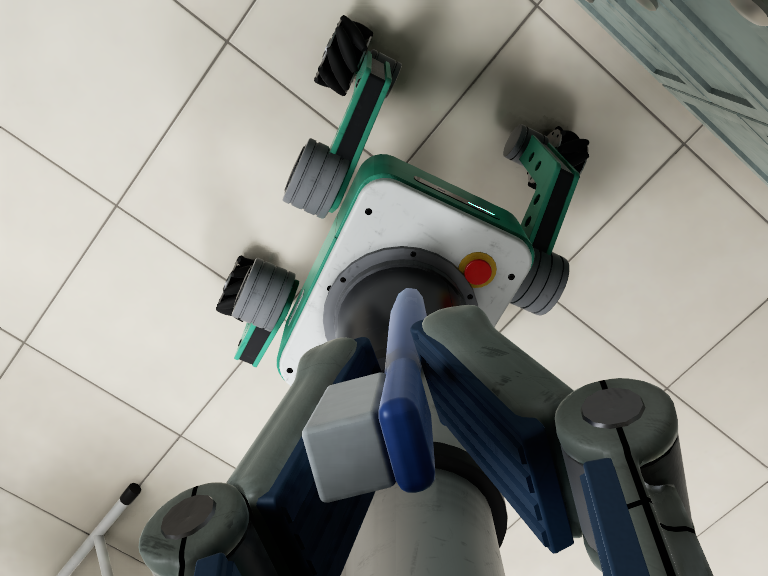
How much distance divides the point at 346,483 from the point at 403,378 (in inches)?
0.66

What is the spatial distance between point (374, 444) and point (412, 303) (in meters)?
0.119

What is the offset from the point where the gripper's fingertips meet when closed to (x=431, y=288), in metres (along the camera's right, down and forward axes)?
(0.050, -0.020, 0.666)

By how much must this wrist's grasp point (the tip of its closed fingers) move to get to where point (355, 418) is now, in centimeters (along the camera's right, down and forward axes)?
(-0.8, -0.4, -4.0)

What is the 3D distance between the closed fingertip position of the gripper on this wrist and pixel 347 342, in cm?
1.5

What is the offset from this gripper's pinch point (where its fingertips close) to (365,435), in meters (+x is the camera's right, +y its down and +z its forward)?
(-0.007, -0.002, -0.040)

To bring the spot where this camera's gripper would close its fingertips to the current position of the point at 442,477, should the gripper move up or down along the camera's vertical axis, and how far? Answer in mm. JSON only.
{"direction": "down", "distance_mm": 121}

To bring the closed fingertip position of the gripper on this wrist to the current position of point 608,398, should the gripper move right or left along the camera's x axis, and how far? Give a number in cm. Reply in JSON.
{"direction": "right", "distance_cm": 2.5}

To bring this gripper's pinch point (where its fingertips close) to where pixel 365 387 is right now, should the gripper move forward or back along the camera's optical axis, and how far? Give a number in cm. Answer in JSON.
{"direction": "back", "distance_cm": 2.5}

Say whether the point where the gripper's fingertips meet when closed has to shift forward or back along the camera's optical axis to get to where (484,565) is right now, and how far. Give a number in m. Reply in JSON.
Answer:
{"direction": "forward", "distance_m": 0.331}

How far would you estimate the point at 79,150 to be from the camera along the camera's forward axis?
1.190 metres

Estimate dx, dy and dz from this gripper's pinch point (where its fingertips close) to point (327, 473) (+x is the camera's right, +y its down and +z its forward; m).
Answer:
(-0.011, 0.002, -0.039)

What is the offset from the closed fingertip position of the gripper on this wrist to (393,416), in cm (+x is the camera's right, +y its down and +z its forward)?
(-0.3, -0.5, -4.2)

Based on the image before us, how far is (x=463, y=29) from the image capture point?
1.117 metres

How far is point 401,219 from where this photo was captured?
829 millimetres

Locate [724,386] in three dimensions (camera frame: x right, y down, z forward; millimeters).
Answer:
(688, 199, 1403)

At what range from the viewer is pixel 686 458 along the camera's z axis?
58.14 inches

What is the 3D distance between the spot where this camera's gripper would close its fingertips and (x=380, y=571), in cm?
35.8

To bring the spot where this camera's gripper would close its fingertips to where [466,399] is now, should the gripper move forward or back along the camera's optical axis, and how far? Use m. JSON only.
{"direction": "back", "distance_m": 0.018}
